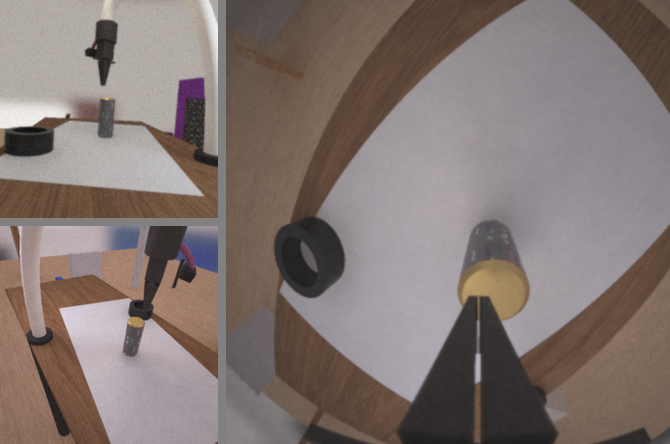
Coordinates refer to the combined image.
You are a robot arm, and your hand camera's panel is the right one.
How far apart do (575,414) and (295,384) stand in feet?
7.420

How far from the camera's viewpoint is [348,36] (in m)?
1.030

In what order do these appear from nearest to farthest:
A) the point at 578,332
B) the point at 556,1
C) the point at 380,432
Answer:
the point at 556,1 → the point at 578,332 → the point at 380,432

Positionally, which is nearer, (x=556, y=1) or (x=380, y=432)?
(x=556, y=1)

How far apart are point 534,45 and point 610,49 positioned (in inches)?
4.40

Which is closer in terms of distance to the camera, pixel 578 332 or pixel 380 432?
pixel 578 332

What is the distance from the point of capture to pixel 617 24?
7.32 inches

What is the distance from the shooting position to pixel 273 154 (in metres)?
1.272

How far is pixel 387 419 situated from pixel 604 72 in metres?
0.805

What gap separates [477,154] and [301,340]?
50.9 centimetres

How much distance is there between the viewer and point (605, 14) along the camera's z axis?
0.610 ft

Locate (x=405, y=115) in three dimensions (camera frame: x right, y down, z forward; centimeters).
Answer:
(-5.6, -13.0, 26.9)

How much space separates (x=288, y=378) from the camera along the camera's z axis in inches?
18.73

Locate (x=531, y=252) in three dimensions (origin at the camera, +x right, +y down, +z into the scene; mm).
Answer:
(105, 39, 282)

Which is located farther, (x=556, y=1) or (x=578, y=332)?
(x=578, y=332)

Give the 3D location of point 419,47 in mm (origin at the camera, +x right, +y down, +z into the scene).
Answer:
(-46, -223, 246)

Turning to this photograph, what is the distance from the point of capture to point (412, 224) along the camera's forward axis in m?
0.299

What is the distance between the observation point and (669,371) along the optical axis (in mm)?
1179

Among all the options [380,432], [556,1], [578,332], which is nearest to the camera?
[556,1]

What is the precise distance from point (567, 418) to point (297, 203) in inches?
99.15

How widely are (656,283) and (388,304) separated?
0.426m

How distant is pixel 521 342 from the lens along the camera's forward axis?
0.316m

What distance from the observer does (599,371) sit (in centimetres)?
126.3
